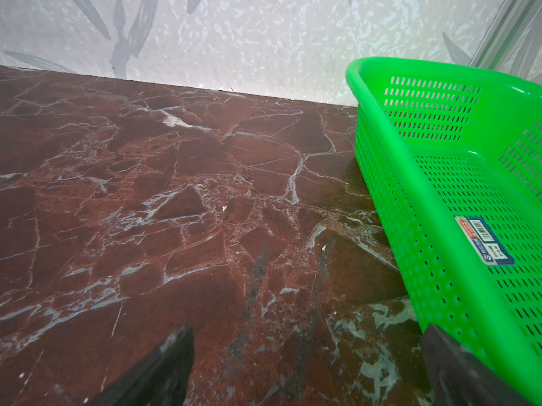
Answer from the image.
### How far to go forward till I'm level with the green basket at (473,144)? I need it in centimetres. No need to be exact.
27

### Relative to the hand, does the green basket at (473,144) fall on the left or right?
right

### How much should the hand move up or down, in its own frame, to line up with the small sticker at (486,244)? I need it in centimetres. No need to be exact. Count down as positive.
5

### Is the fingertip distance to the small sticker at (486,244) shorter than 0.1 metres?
no

